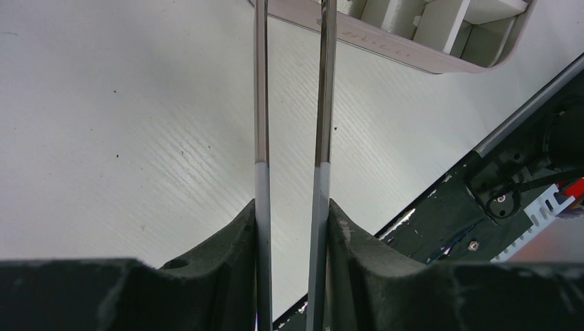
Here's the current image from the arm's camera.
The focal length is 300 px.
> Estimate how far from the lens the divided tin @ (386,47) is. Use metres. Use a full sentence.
Judging by eye, the divided tin @ (386,47) is 0.206 m from the camera.
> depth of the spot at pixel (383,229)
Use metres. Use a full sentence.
Relative to the camera, the spot at pixel (383,229) sits at a depth of 0.280 m.
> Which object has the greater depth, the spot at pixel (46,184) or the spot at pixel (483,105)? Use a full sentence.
As for the spot at pixel (46,184) and the spot at pixel (483,105), the farther away is the spot at pixel (483,105).
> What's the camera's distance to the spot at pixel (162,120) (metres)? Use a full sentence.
The spot at pixel (162,120) appears at a camera distance of 0.220 m.
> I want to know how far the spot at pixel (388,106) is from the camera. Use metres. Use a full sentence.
The distance between the lens and the spot at pixel (388,106) is 0.248 m.
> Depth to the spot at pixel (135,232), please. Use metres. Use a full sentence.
The photo places the spot at pixel (135,232) at a depth of 0.239 m.
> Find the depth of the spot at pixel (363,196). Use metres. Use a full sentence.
In camera coordinates, the spot at pixel (363,196) has a depth of 0.267 m.
